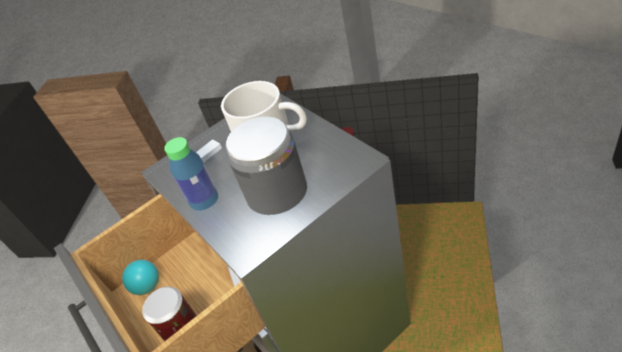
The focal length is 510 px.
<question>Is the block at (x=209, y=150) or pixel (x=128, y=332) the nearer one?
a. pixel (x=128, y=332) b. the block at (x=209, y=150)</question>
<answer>a.</answer>
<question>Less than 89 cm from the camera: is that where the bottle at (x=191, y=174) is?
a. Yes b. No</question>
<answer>a.</answer>
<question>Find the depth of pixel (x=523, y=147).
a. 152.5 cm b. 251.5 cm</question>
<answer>b.</answer>
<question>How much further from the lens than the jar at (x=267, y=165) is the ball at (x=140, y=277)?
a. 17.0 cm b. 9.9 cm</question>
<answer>a.</answer>
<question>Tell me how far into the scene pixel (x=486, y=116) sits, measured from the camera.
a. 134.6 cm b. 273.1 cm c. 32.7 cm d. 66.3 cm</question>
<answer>b.</answer>
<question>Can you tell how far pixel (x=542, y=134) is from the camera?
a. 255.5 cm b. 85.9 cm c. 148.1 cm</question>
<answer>a.</answer>
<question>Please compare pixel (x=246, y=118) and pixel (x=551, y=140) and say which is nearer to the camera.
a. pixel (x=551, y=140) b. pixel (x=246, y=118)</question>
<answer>b.</answer>
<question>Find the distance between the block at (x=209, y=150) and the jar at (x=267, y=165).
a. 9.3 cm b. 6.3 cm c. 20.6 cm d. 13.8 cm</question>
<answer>c.</answer>
